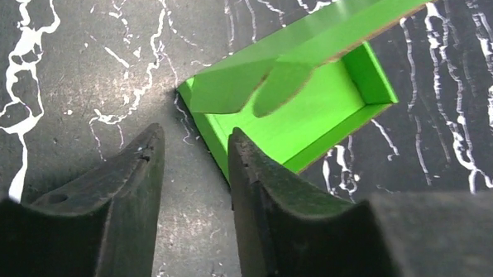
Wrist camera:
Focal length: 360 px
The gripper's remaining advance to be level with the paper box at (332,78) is 8.9 centimetres.
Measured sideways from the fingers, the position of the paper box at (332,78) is 9.6 centimetres right.
